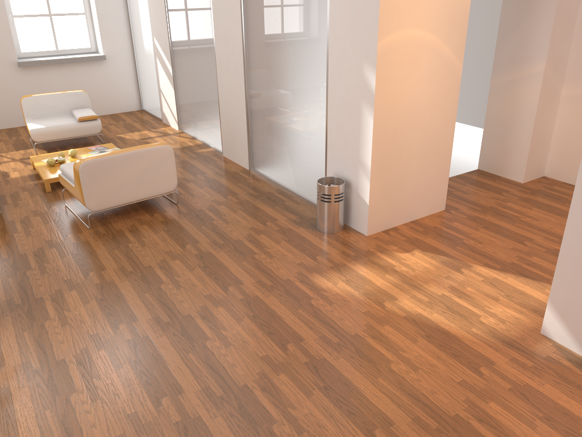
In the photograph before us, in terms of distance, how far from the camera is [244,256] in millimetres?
4134

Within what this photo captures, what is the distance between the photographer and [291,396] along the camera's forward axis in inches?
107

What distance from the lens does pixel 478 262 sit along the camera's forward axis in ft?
13.1

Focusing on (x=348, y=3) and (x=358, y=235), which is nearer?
(x=348, y=3)

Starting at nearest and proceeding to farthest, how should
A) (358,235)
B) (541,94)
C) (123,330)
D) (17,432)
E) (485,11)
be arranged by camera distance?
1. (17,432)
2. (123,330)
3. (358,235)
4. (541,94)
5. (485,11)

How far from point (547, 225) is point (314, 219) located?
213 centimetres

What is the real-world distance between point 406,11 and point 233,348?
2.76 meters

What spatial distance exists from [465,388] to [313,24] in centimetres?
318

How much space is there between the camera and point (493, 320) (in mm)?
3311

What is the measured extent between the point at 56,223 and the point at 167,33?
3.67 m

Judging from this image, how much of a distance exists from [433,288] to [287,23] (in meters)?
2.77

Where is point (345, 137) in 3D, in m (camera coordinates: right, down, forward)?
(0.47, -0.70, 4.36)

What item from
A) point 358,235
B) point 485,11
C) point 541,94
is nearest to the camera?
point 358,235

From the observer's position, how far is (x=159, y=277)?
12.6ft

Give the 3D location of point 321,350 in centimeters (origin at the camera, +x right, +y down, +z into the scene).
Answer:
(18, 80, 306)

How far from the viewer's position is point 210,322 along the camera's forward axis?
333cm

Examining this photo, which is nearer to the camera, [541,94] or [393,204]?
[393,204]

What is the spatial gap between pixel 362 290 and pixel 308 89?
2.03 m

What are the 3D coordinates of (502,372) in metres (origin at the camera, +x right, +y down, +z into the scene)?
(1.20, 0.88, 2.86)

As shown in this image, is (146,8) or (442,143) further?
(146,8)

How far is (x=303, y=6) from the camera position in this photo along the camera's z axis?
175 inches

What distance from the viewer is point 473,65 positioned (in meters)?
7.56

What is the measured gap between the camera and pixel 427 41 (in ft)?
13.2
